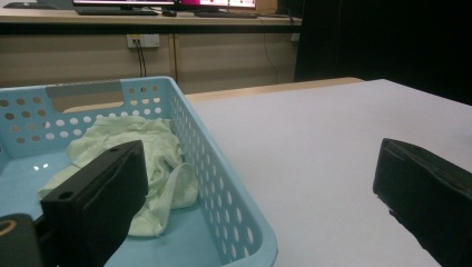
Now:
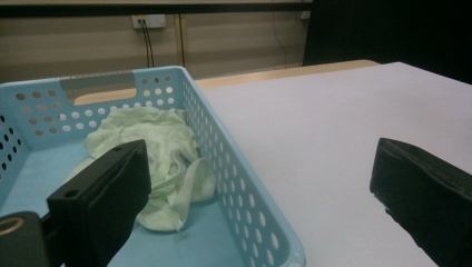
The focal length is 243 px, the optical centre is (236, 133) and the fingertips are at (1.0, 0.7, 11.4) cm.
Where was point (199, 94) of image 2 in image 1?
[186, 103]
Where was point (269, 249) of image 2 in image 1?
[245, 245]
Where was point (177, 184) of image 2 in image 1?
[159, 189]
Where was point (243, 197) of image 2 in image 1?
[222, 196]
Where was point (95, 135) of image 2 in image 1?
[78, 142]
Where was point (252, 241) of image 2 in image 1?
[230, 242]
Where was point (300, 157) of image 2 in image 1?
[287, 165]
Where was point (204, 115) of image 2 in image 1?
[188, 121]
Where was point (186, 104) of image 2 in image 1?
[173, 113]
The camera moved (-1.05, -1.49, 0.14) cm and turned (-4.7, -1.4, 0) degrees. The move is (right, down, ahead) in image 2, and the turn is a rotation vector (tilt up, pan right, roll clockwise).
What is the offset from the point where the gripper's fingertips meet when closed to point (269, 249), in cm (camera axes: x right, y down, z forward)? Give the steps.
Match in image 1: (245, 245)
Lens distortion: small
Corrected for the turn = (245, 245) rotated by (4.7, 1.4, 0) degrees = (251, 222)
Shift in y = 222 − 249 = -27 px
Pixels from centre = 222 − 133 = 89 px
Depth = (focal length × move down − pixels from centre × move ahead) / shift = (243 × (-1.49) − 89 × 0.14) / (-27) = (-362.07 − 12.46) / (-27) = -374.53 / (-27) = 13.9 cm
Right of the camera = (x − centre x) × depth / focal length = (269 − 236) × 13.9 / 243 = 1.9 cm
Down from the camera = (y − centre y) × depth / focal length = (249 − 133) × 13.9 / 243 = 6.6 cm
Offset = (right, down, depth) − fingertips = (1.9, 6.6, 13.9) − (1.0, 0.7, 11.4) = (0.9, 5.9, 2.5) cm
Is that point where the fingertips would close? no
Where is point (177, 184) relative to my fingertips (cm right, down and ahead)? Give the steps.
Match in image 1: (159, 189)
Lens distortion: small
Corrected for the turn = (159, 189) rotated by (4.7, 1.4, 0) degrees = (167, 168)
Shift in y = 168 − 184 = -16 px
Pixels from centre = 168 − 133 = 35 px
Depth = (focal length × move down − pixels from centre × move ahead) / shift = (243 × (-1.49) − 35 × 0.14) / (-16) = (-362.07 − 4.9) / (-16) = -366.97 / (-16) = 22.9 cm
Right of the camera = (x − centre x) × depth / focal length = (177 − 236) × 22.9 / 243 = -5.6 cm
Down from the camera = (y − centre y) × depth / focal length = (184 − 133) × 22.9 / 243 = 4.8 cm
Offset = (right, down, depth) − fingertips = (-5.6, 4.8, 22.9) − (1.0, 0.7, 11.4) = (-6.6, 4.1, 11.5) cm
Is that point where the fingertips would close? no
